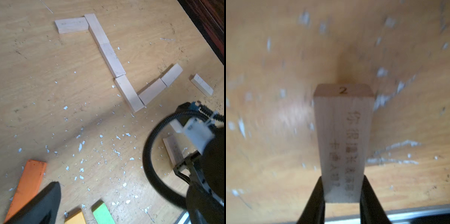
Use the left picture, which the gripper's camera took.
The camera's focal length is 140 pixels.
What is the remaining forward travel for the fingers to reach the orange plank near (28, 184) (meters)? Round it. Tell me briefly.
0.08 m along the approach axis.
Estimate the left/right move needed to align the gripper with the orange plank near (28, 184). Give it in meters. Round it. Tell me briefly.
0.15 m left, roughly.
